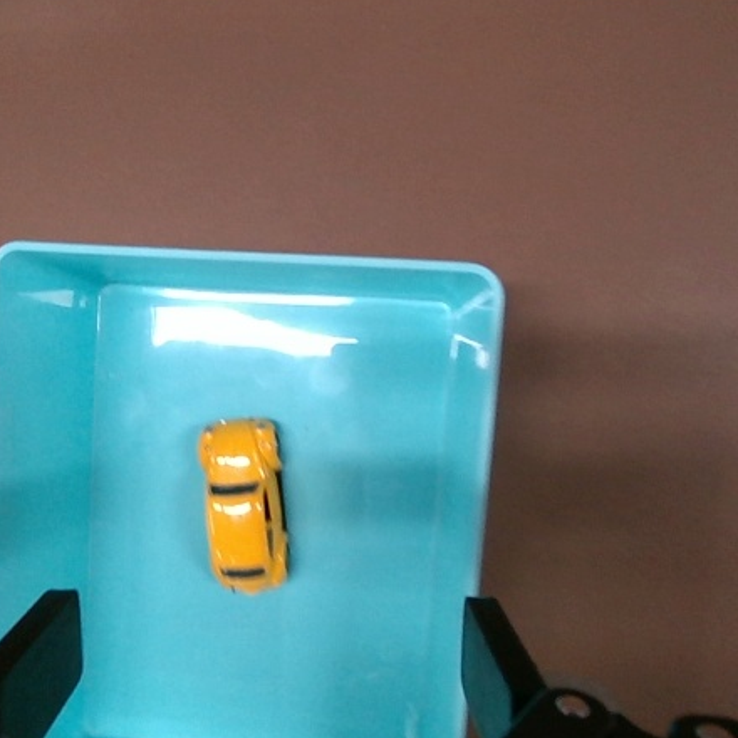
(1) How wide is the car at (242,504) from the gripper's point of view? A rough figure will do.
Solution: 47 mm
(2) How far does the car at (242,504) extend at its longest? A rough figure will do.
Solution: 103 mm
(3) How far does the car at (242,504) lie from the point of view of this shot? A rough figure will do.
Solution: 370 mm
